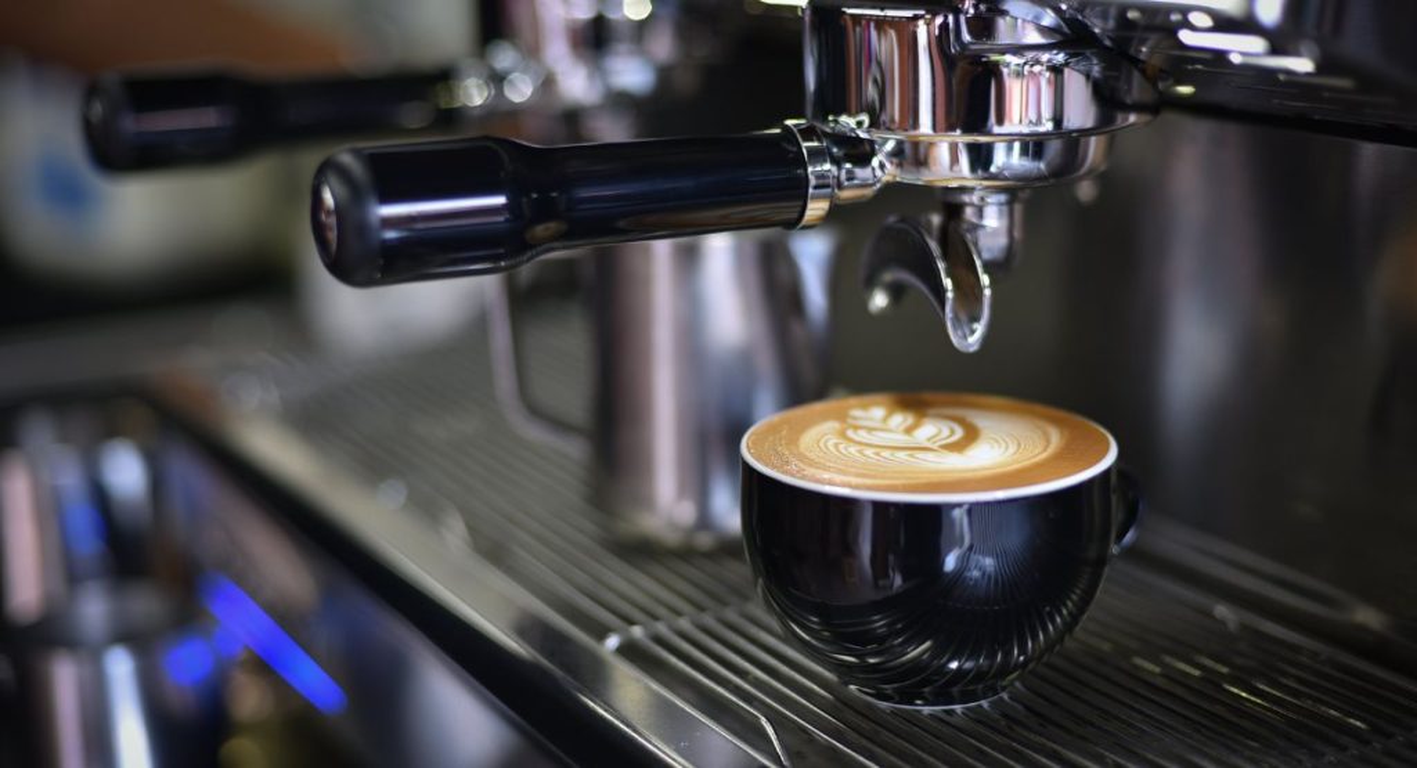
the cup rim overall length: 9.0 centimetres
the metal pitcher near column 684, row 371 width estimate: 9.2 centimetres
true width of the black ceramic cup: 9.7 centimetres
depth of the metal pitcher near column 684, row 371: 74.2 centimetres
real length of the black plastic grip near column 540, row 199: 11.7 centimetres
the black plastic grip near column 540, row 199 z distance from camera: 55.7 centimetres
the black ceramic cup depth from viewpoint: 58.0 centimetres
